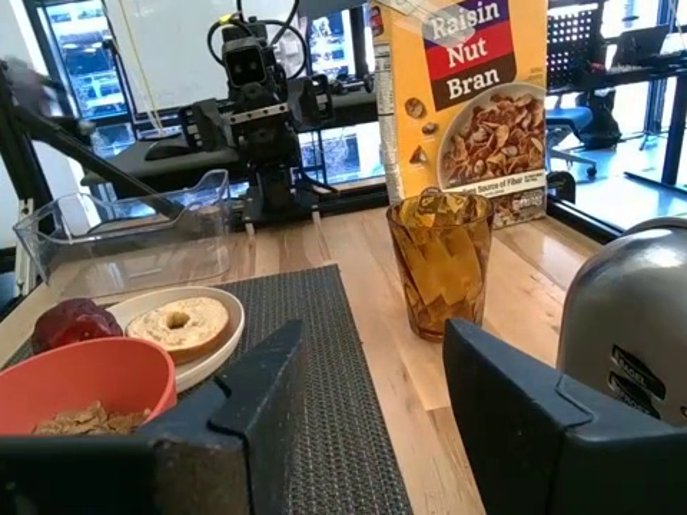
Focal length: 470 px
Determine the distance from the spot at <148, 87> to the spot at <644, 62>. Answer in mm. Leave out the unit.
3151
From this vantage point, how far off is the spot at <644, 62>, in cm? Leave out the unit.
276.8
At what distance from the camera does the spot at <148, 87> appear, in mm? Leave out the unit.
3141
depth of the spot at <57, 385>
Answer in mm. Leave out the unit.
333
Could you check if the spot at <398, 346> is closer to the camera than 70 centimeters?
Yep
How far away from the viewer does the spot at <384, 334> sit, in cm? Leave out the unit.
43.7
